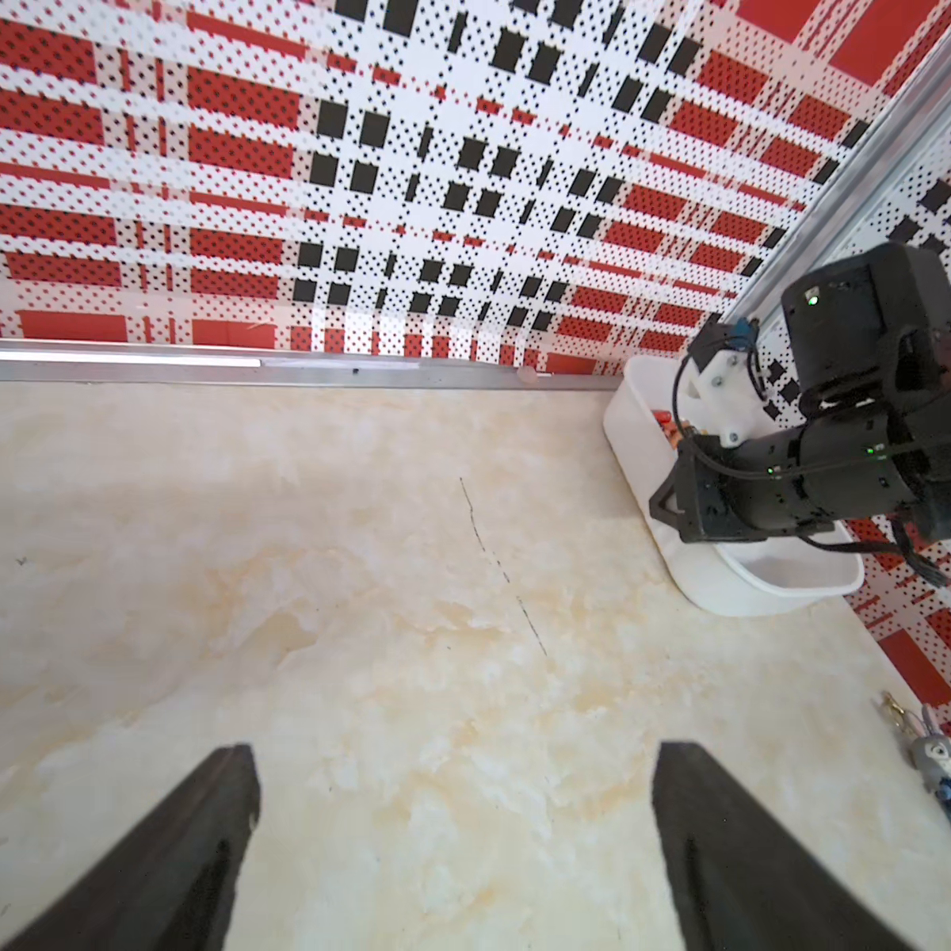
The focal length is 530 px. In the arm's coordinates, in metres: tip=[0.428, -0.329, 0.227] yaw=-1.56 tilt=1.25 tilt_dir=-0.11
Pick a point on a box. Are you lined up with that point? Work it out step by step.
Box: at (746, 590)
Going straight down, the gripper lands at: (295, 919)
Gap right in the picture ≈ 0.298 m
Gap up in the picture ≈ 0.193 m
Picture right, in the arm's axes = (cos(yaw), sin(yaw)) = (cos(-1.56), sin(-1.56)) = (0.011, -1.000)
Picture up, in the arm's axes = (-sin(yaw), cos(yaw)) = (1.000, 0.011)
Move = gap right × picture right + gap up × picture up = 0.298 × (0.011, -1.000) + 0.193 × (1.000, 0.011) = (0.196, -0.296) m
New position = tip + move = (0.428, -0.329) + (0.196, -0.296) = (0.624, -0.625) m
Length of the move = √(0.196² + (-0.296)²) = 0.355 m
Lined up (within 0.02 m)? 0.355 ≥ 0.02, so no
